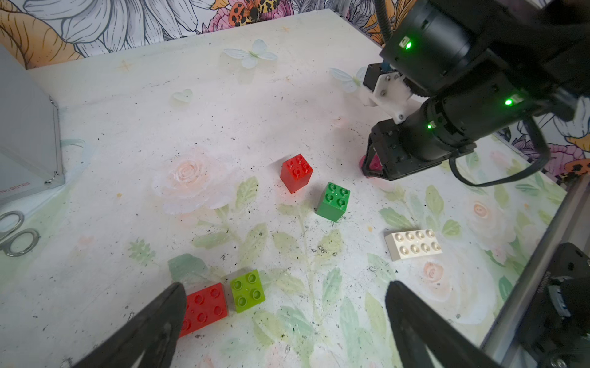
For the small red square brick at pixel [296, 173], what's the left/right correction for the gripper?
10 mm to the right
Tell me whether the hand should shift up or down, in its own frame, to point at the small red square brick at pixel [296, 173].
Down
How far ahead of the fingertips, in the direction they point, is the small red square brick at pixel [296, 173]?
~189 mm
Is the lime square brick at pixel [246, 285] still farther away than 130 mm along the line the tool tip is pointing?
No
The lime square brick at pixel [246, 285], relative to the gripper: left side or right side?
Left
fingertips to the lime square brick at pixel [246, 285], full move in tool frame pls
45 mm to the left; 109 mm down; 87 mm forward
